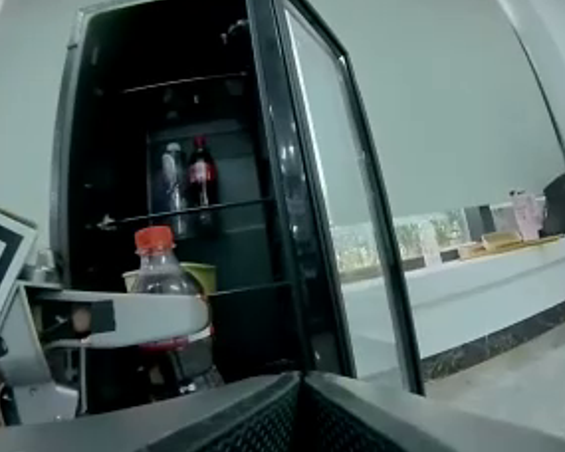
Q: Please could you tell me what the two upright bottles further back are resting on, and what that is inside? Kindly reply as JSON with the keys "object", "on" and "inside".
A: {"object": "two bottles", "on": "shelf", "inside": "fridge"}
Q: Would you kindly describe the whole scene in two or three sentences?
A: A dark fridge with a glass door stands open against a pale wall, with bottles on a shelf inside. In the foreground, a grey gripper finger crosses in front of a bottle with a red cap. To the right, a white ledge or counter holds several small items.
Q: For this image, determine the depth of the spot at <518, 98>. Give it in cm.
A: 144.7 centimetres
Q: How far from the spot at <153, 236> is the spot at <203, 157>? Give it in cm.
A: 50.8 centimetres
Q: For the log: distance between the fridge door seen at <316, 207> and the bottle seen at <159, 272>? Give it in cm.
A: 20.5 centimetres
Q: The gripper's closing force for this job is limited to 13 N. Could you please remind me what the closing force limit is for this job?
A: The closing force limit is 13 N.
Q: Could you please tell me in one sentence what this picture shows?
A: A gripper is near a red-capped bottle in front of an open black fridge with a few drinks inside.
